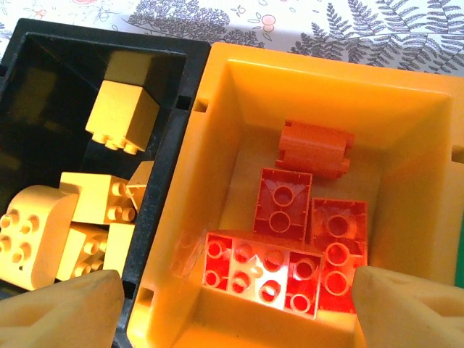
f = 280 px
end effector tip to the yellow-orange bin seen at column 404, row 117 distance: 0.116 meters
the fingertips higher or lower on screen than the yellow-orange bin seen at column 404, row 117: lower
